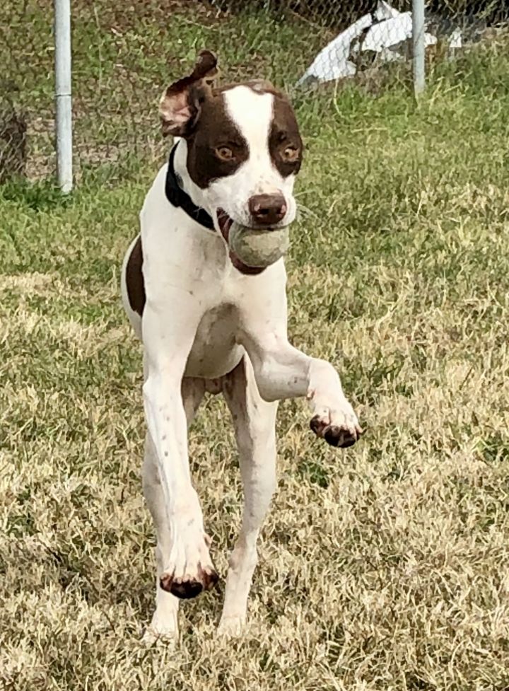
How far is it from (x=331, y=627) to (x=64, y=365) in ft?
6.94

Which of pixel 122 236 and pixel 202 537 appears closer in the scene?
pixel 202 537

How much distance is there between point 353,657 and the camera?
289 cm

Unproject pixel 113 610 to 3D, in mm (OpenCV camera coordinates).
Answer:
(-335, 629, 3115)

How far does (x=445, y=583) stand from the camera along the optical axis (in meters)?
3.15

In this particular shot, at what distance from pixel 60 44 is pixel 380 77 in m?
2.51

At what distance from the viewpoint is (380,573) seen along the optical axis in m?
3.23

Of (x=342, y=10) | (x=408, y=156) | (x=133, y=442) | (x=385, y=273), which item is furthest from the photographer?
(x=342, y=10)

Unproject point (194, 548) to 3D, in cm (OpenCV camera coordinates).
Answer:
(-12, 41, 264)

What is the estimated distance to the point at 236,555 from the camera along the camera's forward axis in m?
3.17

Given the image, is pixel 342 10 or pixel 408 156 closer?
pixel 408 156

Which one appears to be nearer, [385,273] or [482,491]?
[482,491]

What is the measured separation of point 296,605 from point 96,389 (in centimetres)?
166

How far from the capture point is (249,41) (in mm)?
9500

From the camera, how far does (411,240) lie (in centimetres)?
626

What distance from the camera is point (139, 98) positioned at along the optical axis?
8.62 metres

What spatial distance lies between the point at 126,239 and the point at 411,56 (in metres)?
3.17

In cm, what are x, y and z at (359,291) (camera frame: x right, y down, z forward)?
(45, -23, 561)

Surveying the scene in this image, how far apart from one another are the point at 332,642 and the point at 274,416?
22.5 inches

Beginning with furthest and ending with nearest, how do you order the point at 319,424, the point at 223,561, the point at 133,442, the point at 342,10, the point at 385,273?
the point at 342,10 > the point at 385,273 > the point at 133,442 > the point at 223,561 > the point at 319,424

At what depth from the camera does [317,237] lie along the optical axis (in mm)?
6395

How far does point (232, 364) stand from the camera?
312 centimetres

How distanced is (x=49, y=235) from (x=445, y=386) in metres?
2.90
